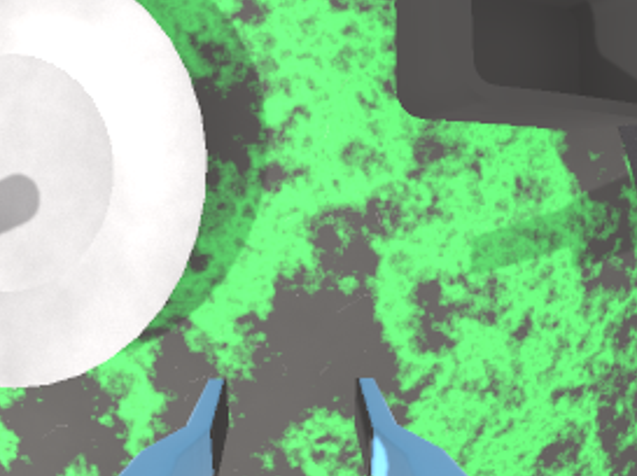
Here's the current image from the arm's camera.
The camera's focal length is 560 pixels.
**Question:** Relative to my fingertips, how far to the side is the plate at pixel column 33, row 164? Report lengths in inches.
**Answer:** 4.2 in to the left

**Question:** Operator question: how far should I jog the arm left/right and up/down to center on the bin at pixel column 540, row 31? Report lengths in inches.
**Answer:** 4.5 in to the right, then 5.2 in up

**Question:** How far should you strafe to line up with the spot at column 337, row 129? Report lengths in inches.
**Answer:** 0.8 in to the right

**Question:** How far apart sideways are the gripper tips and the spot at column 600, row 211, and in what direction? Report lengths in inches.
**Answer:** 5.9 in to the right

**Question:** In the approach direction, what's the distance between the fingertips and the bin at pixel column 540, row 31? Report lengths in inches.
**Answer:** 3.5 in

